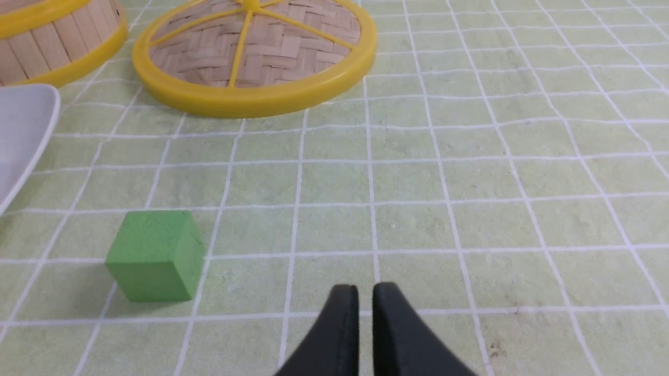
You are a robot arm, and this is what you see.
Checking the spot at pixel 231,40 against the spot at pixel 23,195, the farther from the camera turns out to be the spot at pixel 231,40.
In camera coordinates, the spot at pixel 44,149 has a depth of 326 millimeters.
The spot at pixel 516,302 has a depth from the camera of 256 millimeters.
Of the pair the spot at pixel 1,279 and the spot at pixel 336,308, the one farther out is the spot at pixel 1,279.
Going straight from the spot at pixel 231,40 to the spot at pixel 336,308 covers 361 millimeters.
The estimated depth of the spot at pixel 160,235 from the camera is 245 millimeters.
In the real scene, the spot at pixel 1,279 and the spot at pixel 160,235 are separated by 109 millimeters, point to point.
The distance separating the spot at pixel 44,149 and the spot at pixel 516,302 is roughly 319 millimeters.
